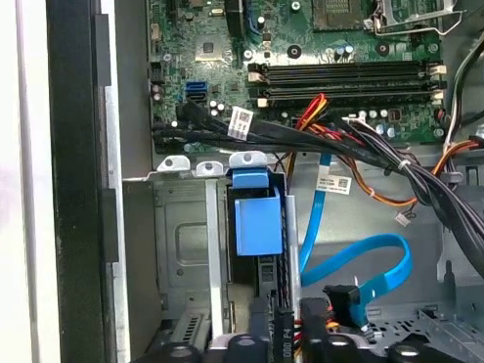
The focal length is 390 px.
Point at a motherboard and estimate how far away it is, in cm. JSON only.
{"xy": [268, 18], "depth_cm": 32.3}
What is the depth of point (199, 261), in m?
0.331
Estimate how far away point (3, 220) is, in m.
0.331
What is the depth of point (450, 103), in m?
0.332
